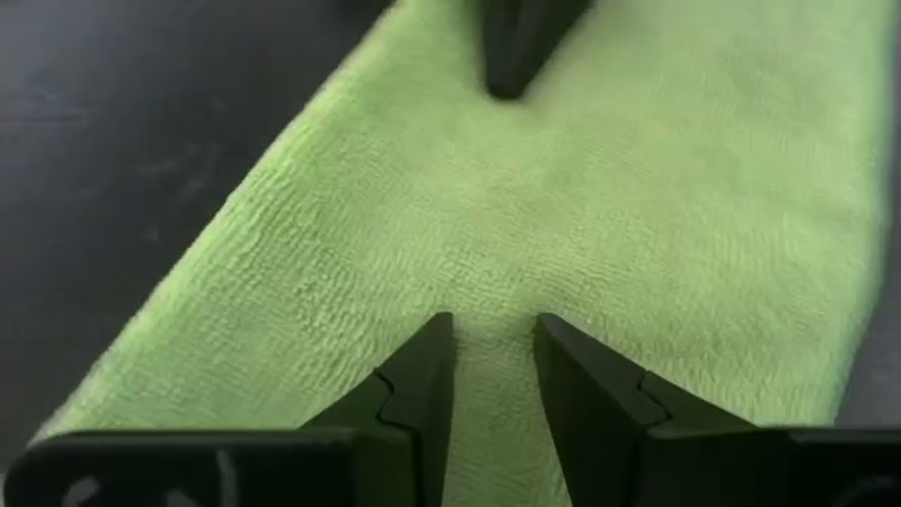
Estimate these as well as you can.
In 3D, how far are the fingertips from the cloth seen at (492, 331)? Approx. 4 mm.
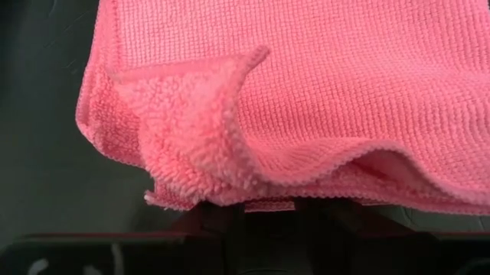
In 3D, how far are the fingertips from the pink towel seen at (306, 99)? Approx. 39 mm.
